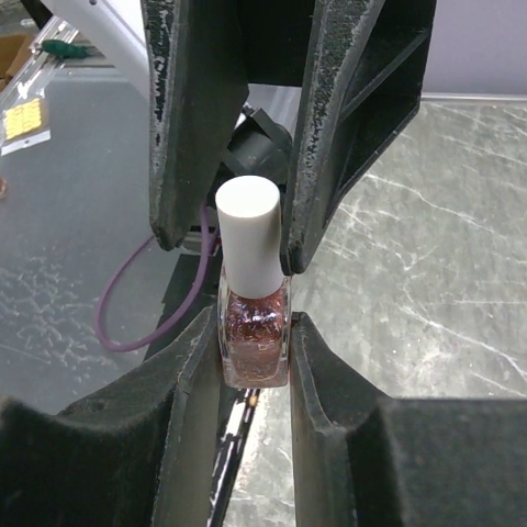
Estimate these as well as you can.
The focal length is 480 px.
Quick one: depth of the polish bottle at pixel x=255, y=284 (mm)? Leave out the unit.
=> 123
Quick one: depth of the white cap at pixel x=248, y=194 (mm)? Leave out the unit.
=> 114
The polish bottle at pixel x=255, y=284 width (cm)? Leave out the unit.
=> 1.9
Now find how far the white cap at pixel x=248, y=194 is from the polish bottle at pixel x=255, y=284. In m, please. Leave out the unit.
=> 0.024
